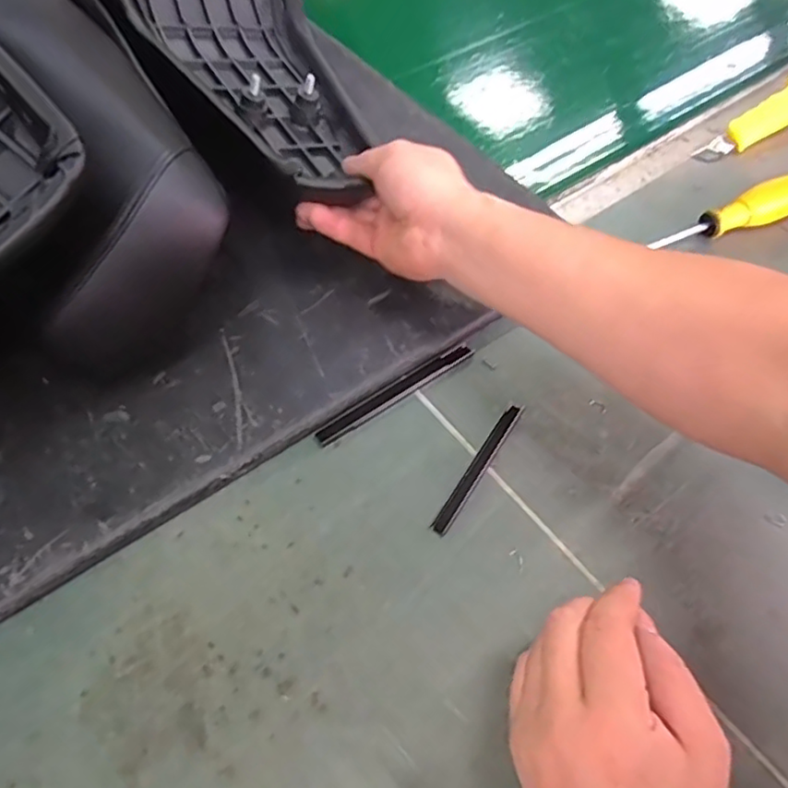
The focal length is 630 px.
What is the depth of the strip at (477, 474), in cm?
43.1
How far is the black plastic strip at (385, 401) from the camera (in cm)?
46.2
